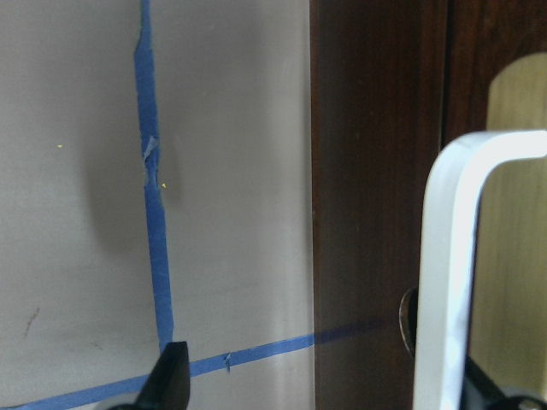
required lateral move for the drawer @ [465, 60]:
right
